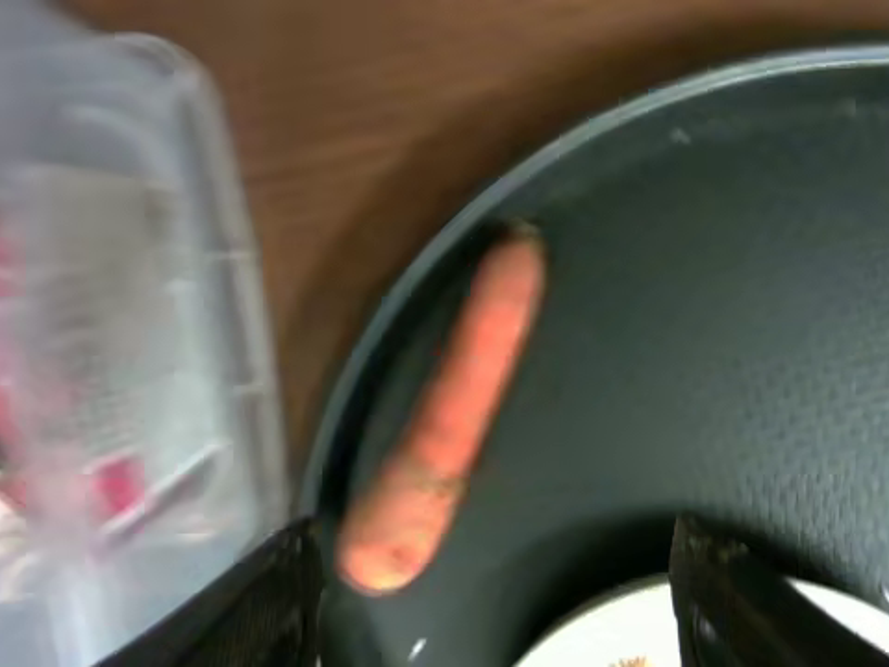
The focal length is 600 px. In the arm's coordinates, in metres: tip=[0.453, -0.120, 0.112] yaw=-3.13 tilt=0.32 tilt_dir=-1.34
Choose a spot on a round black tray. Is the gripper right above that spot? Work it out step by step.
Round black tray: pixel (797, 278)
Spot straight below the gripper: (522, 385)
Offset right in the picture: about 0.090 m
Offset up in the picture: about 0.039 m
Picture right, in the arm's axes = (cos(yaw), sin(yaw)) = (cos(-3.13), sin(-3.13)) = (-1.000, -0.012)
Picture up, in the arm's axes = (-sin(yaw), cos(yaw)) = (0.012, -1.000)
Move = offset right * picture right + offset up * picture up = 0.090 * (-1.000, -0.012) + 0.039 * (0.012, -1.000) = (-0.090, -0.040) m
Target = tip + move = (0.453, -0.120) + (-0.090, -0.040) = (0.363, -0.160) m
Distance to move = sqrt((-0.090)^2 + (-0.040)^2) = 0.098 m
Lined up (within 0.02 m)? 0.098 >= 0.02, so no
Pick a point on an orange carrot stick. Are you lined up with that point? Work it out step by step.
Orange carrot stick: pixel (454, 408)
Spot straight below the gripper: (522, 385)
Offset right in the picture: about -0.021 m
Offset up in the picture: about -0.003 m
Picture right, in the arm's axes = (cos(yaw), sin(yaw)) = (cos(-3.13), sin(-3.13)) = (-1.000, -0.012)
Picture up, in the arm's axes = (-sin(yaw), cos(yaw)) = (0.012, -1.000)
Move = offset right * picture right + offset up * picture up = -0.021 * (-1.000, -0.012) + (-0.003) * (0.012, -1.000) = (0.021, 0.003) m
Target = tip + move = (0.453, -0.120) + (0.021, 0.003) = (0.474, -0.117) m
Distance to move = sqrt(0.021^2 + 0.003^2) = 0.021 m
Lined up (within 0.02 m)? 0.021 >= 0.02, so no
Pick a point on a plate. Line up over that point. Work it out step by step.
Plate: pixel (651, 627)
Spot straight below the gripper: (522, 385)
Offset right in the picture: about 0.046 m
Offset up in the picture: about -0.084 m
Picture right, in the arm's axes = (cos(yaw), sin(yaw)) = (cos(-3.13), sin(-3.13)) = (-1.000, -0.012)
Picture up, in the arm's axes = (-sin(yaw), cos(yaw)) = (0.012, -1.000)
Move = offset right * picture right + offset up * picture up = 0.046 * (-1.000, -0.012) + (-0.084) * (0.012, -1.000) = (-0.047, 0.083) m
Target = tip + move = (0.453, -0.120) + (-0.047, 0.083) = (0.406, -0.037) m
Distance to move = sqrt((-0.047)^2 + 0.083^2) = 0.095 m
Lined up already (within 0.02 m)? 0.095 >= 0.02, so no
